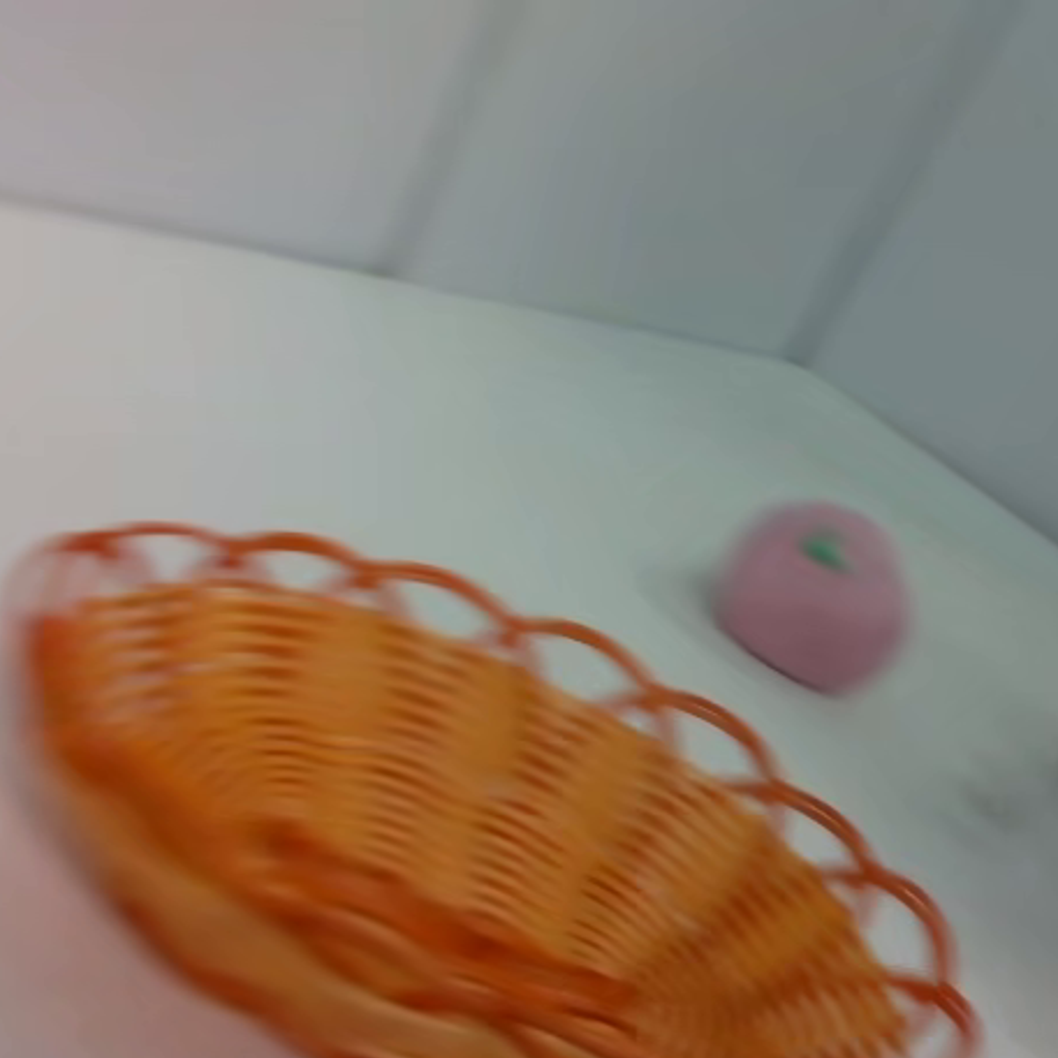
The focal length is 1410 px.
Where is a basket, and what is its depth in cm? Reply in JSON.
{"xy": [475, 836], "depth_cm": 27.6}
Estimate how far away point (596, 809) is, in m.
0.295
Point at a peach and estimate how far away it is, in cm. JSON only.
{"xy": [813, 598], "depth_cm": 43.4}
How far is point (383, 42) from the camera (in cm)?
53.7
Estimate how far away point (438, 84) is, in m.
0.569
